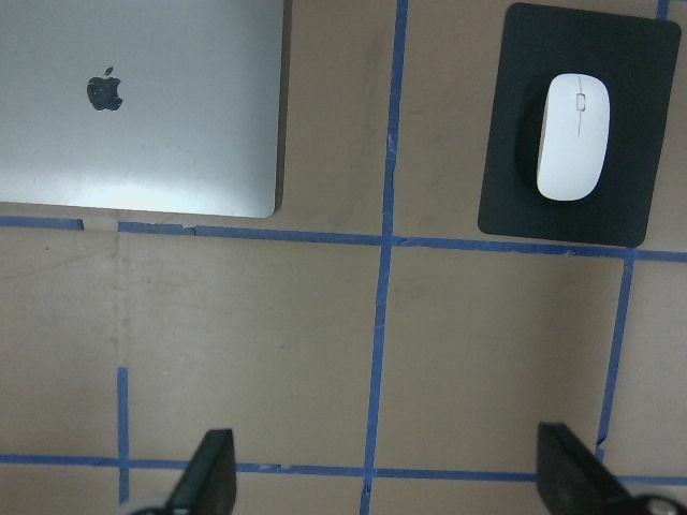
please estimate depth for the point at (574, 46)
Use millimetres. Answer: 450 millimetres or so.
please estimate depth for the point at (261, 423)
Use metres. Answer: Around 0.498 metres.
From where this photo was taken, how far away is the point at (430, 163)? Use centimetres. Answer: 46.2 centimetres.
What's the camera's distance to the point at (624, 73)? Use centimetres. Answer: It's about 45.5 centimetres away.
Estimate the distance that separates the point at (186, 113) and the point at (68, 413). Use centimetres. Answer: Roughly 31.5 centimetres.
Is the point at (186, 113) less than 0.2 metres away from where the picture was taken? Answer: no
